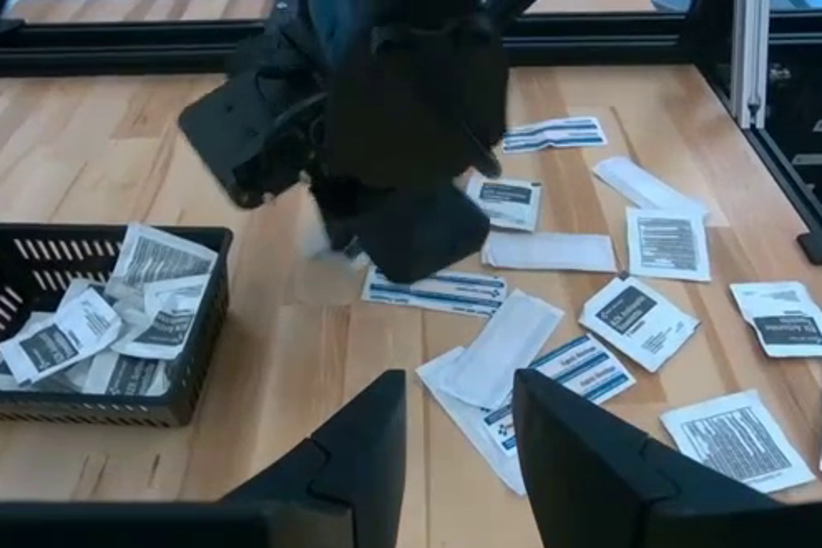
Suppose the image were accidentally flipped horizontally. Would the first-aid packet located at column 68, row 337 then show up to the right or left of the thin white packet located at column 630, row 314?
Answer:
Right.
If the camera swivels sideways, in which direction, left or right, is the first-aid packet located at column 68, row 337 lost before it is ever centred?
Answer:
Right.
